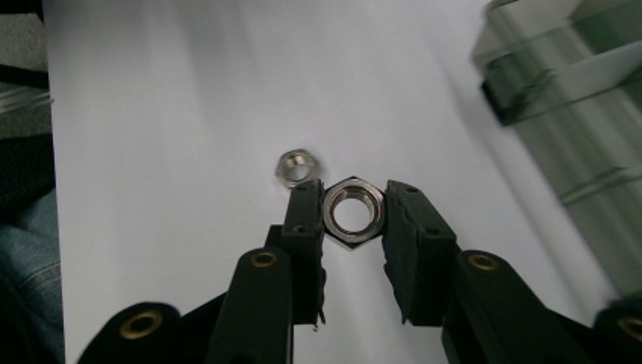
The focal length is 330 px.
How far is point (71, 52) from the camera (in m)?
0.231
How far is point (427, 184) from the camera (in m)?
0.172
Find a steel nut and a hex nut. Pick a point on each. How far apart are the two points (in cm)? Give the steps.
Steel nut: at (355, 188), depth ~ 11.1 cm
Hex nut: at (296, 158), depth ~ 18.0 cm
Gap across the image ~ 2.9 cm
Depth gap = 18.0 - 11.1 = 6.9 cm
Total distance = sqrt(gap across the image**2 + depth gap**2) = sqrt(2.9**2 + 6.9**2) = 7.5 cm
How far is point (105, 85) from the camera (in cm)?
21.8
